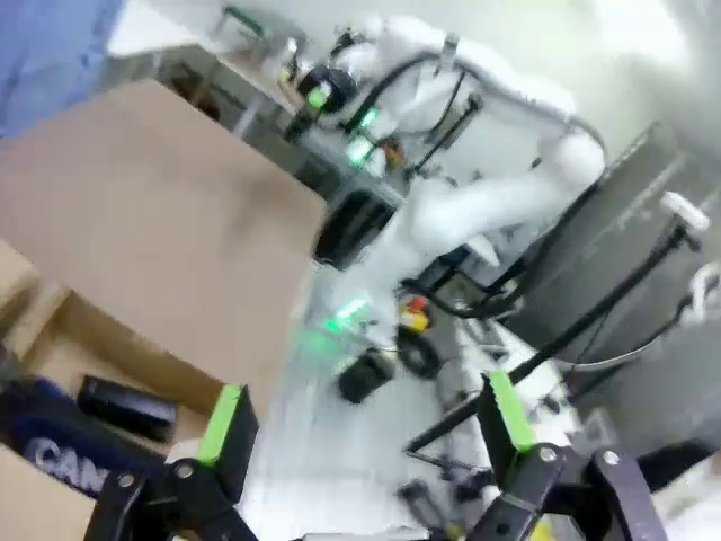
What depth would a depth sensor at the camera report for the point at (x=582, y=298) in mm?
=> 3294 mm
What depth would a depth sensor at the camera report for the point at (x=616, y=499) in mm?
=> 70 mm
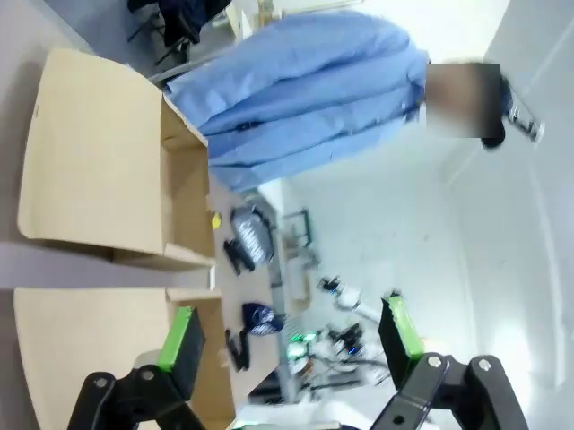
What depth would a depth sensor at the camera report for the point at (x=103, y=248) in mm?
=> 383 mm
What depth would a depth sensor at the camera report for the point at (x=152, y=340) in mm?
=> 326 mm
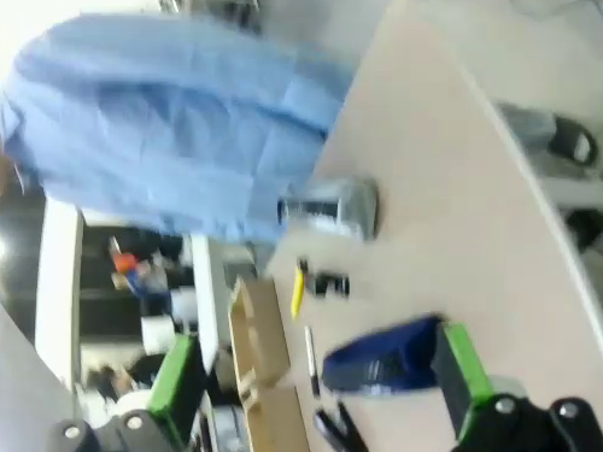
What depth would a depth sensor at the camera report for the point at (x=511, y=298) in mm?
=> 368 mm
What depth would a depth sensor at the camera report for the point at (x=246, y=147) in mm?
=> 816 mm
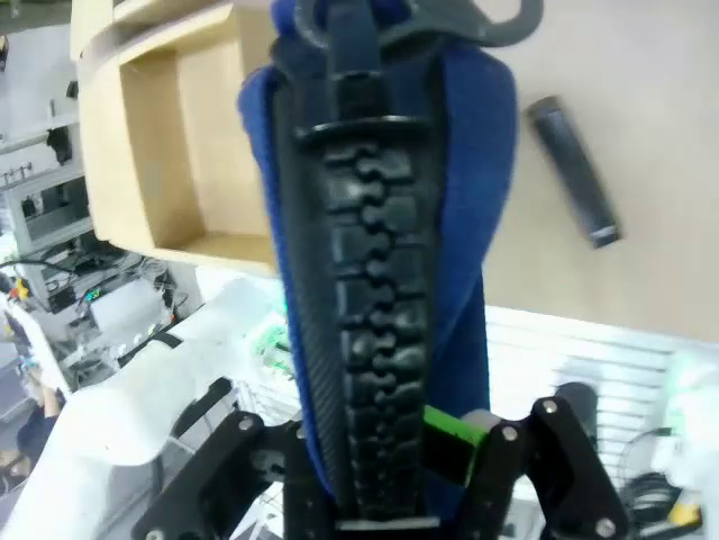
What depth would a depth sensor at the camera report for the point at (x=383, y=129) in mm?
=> 62 mm
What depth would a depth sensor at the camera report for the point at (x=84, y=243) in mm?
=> 2060 mm
